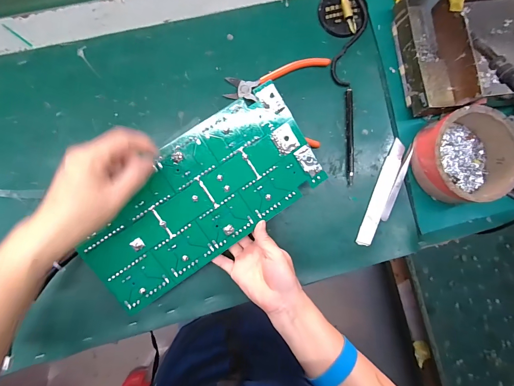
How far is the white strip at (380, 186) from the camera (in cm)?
40.8
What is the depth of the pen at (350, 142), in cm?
40.9
